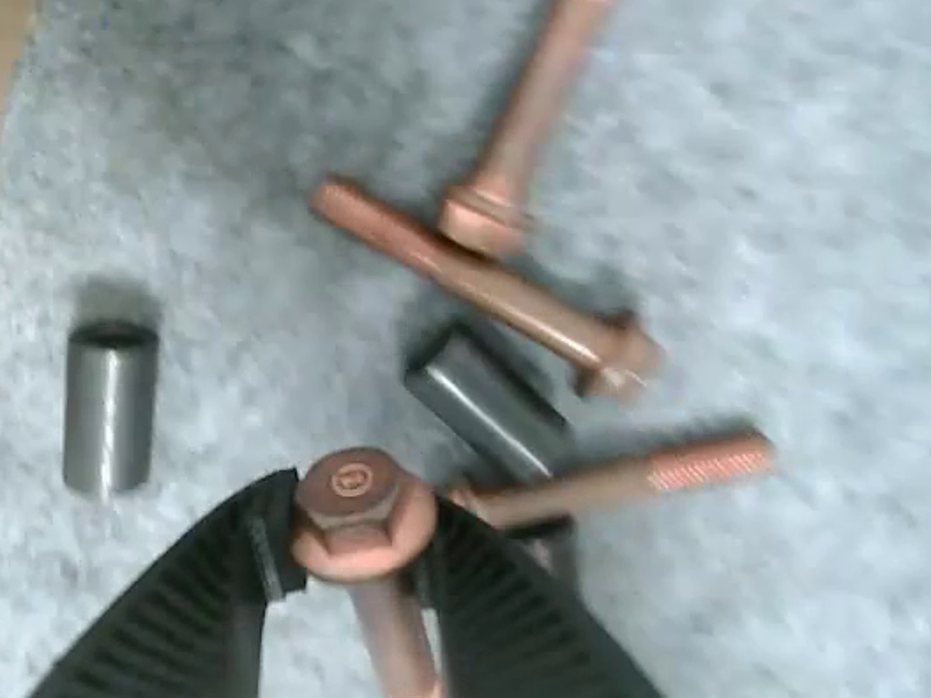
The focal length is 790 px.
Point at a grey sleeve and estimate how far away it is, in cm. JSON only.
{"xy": [112, 405], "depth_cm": 15.8}
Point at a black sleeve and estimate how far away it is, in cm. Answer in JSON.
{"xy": [484, 402], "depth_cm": 16.0}
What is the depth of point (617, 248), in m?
0.162
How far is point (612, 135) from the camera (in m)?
0.153
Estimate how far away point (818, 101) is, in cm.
15.1
